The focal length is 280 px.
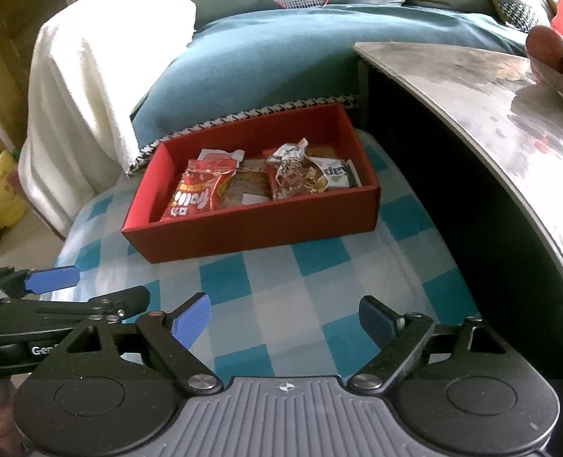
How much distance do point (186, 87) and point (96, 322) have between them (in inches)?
15.03

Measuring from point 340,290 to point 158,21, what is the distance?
0.618 m

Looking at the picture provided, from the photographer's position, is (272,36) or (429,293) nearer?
(429,293)

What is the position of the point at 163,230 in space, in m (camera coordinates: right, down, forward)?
(-0.129, 0.002, 0.285)

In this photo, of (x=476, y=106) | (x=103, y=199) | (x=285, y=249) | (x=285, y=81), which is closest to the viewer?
(x=476, y=106)

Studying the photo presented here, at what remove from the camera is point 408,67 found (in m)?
0.266

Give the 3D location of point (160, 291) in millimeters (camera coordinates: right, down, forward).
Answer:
(-147, 76, 306)

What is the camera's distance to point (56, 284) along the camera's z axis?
0.162 m

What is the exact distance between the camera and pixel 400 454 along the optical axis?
0.033m

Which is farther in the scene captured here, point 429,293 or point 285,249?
point 285,249

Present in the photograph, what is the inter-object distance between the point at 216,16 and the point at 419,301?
90.0 cm

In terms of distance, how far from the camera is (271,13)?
1.982 ft

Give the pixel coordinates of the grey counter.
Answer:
(492, 106)

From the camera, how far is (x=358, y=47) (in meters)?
0.322

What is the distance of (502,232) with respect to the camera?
6.64 inches

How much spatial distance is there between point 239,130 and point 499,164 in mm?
343

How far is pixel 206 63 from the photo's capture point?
1.193 ft

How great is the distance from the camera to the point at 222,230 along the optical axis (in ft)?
0.955

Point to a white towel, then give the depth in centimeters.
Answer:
(90, 95), 31.4 centimeters
